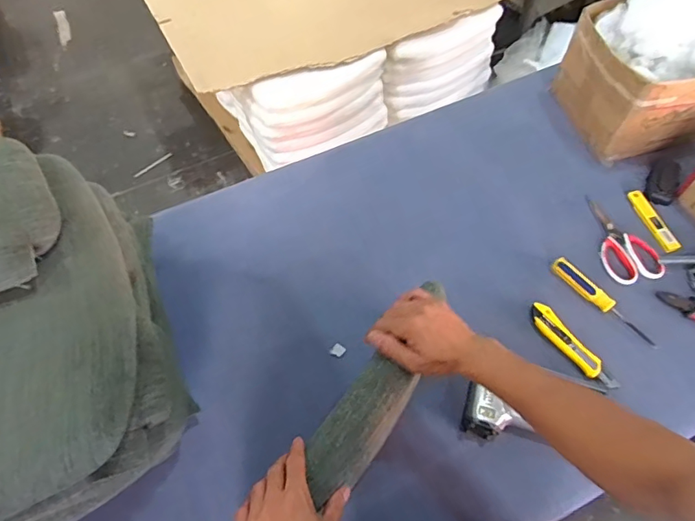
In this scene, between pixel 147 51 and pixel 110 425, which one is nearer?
pixel 110 425

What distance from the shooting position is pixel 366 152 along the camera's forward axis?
1.049 meters

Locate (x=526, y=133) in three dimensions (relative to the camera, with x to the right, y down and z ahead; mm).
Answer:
(385, -274, 1044)

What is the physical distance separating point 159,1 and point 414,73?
0.975m

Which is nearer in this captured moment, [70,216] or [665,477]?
[665,477]

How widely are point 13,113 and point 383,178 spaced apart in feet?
6.617

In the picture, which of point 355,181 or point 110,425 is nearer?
point 110,425

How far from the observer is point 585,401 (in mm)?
490

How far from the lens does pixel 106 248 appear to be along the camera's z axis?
59.4cm

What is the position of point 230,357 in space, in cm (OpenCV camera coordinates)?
(-19.3, 16.0, 79.2)

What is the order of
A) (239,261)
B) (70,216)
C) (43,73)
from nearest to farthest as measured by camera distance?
(70,216) → (239,261) → (43,73)

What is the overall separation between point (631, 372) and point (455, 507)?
346mm

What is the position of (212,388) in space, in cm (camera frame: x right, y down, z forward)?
(-21.3, 20.1, 75.7)

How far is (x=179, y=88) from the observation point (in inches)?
88.97

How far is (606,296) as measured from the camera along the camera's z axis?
32.41 inches

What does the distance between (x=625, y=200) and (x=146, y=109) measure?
2.022m

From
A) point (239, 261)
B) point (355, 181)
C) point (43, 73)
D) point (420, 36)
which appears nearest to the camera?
point (239, 261)

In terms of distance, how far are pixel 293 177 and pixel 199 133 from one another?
118.0 centimetres

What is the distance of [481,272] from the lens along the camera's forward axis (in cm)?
86.0

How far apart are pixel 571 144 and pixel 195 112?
156.2cm

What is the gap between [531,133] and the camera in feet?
3.410

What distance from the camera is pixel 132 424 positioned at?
0.508m

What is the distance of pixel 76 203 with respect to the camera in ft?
1.991
